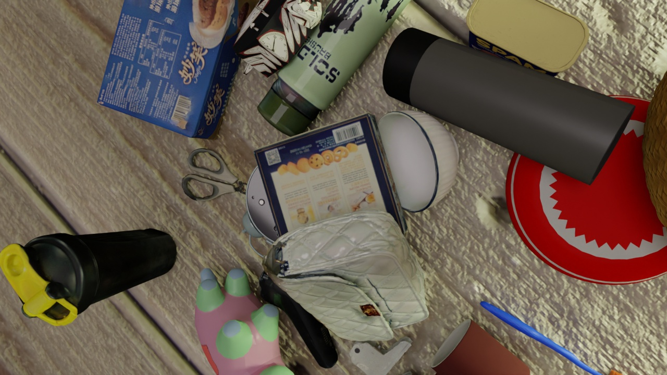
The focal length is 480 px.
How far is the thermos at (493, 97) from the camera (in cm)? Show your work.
Edge pixels: (389, 47), (614, 146)
True size across the line of sight: about 25.9 cm
Size in the image = sqrt((614 - 389)^2 + (146 - 47)^2) = 246 px
Depth = focal length * true size / size in the image = 480 * 25.9 / 246 = 50.5 cm
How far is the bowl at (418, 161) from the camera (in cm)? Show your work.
Edge pixels: (402, 110), (431, 207)
True size across the line of sight: about 11.7 cm
Size in the image = sqrt((431 - 402)^2 + (207 - 110)^2) = 101 px
Depth = focal length * true size / size in the image = 480 * 11.7 / 101 = 55.6 cm
